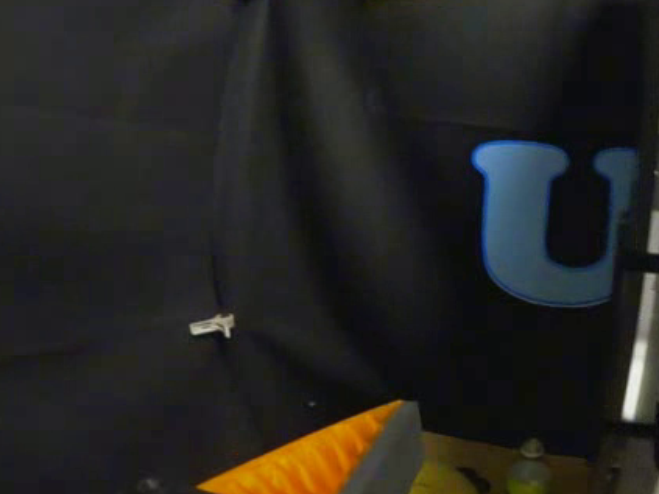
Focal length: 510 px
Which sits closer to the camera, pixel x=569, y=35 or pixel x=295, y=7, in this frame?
Pixel x=569, y=35.

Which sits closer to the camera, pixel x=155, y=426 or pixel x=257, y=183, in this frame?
Pixel x=155, y=426.

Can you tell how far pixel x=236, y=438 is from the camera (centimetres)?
94.8cm.

